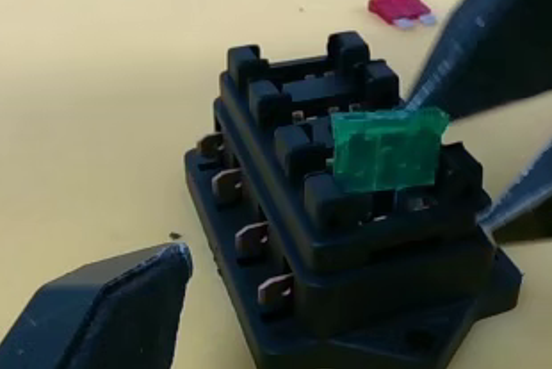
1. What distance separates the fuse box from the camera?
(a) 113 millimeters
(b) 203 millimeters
a
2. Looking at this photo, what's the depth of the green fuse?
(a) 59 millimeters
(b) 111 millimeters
b
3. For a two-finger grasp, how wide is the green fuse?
18 millimeters
